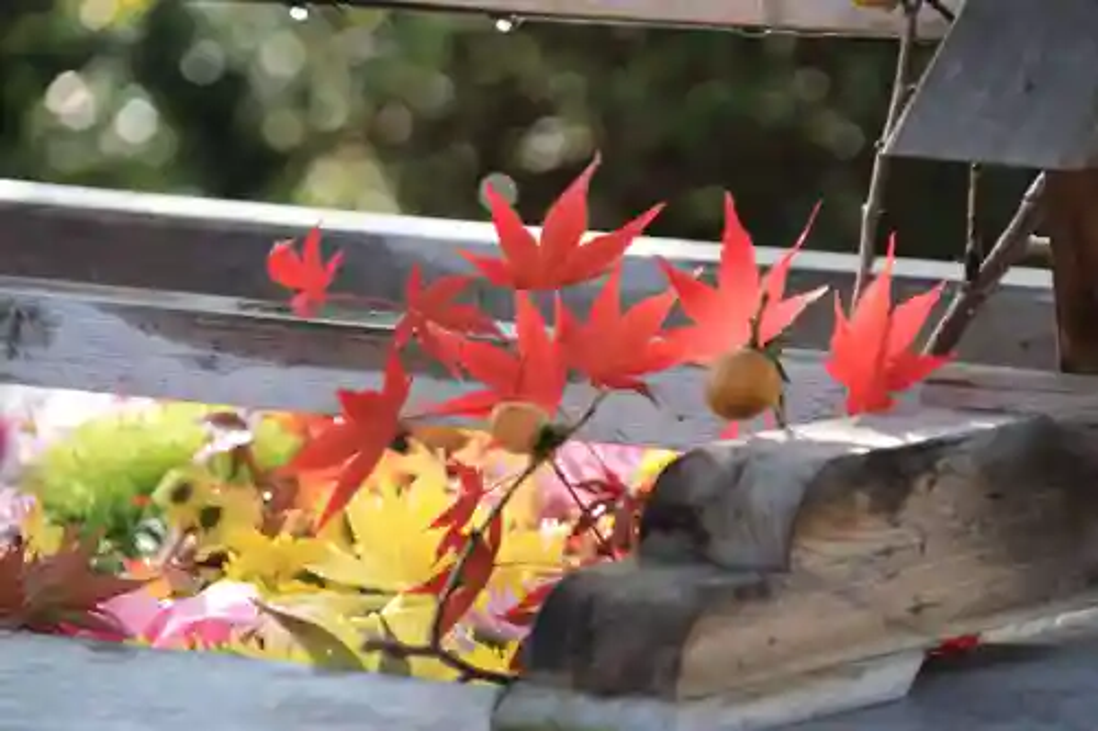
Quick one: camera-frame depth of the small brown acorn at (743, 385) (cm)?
Its depth is about 73.4 cm.
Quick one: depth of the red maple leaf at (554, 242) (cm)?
Its depth is about 76.2 cm.
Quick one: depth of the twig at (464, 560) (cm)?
Its depth is about 70.4 cm.
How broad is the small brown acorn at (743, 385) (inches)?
Maybe 0.7 in.
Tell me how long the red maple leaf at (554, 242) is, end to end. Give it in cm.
Approximately 5.5 cm.
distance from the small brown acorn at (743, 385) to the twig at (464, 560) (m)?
The distance is about 0.092 m.
